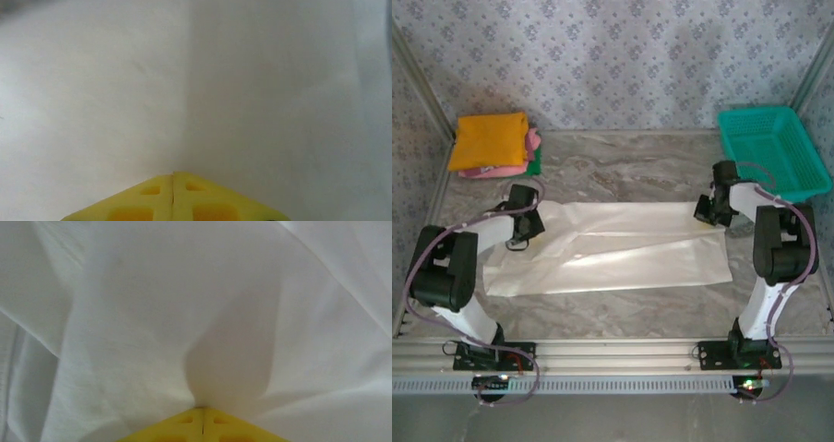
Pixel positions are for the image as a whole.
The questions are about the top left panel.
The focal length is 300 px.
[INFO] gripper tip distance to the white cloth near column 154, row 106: 0.026 m.
